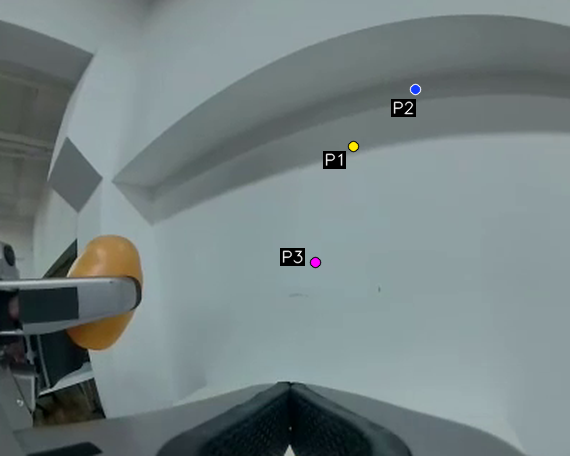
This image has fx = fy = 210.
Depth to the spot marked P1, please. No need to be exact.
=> That's 18 in.
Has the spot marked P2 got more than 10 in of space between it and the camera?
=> yes
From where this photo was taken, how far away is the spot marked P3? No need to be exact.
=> It's about 18 in away.
